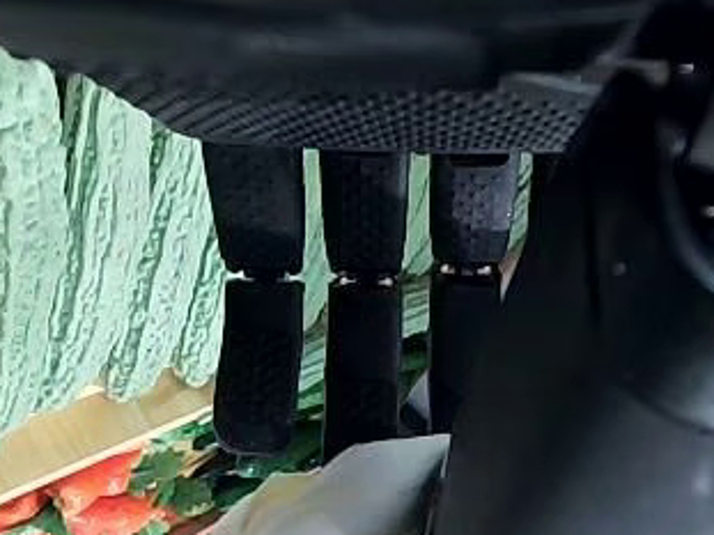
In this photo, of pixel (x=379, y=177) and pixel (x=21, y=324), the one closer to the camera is pixel (x=379, y=177).
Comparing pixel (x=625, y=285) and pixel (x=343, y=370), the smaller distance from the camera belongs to pixel (x=625, y=285).
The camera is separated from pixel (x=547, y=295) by 61 millimeters.
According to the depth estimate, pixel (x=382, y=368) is 166 millimeters from the camera.
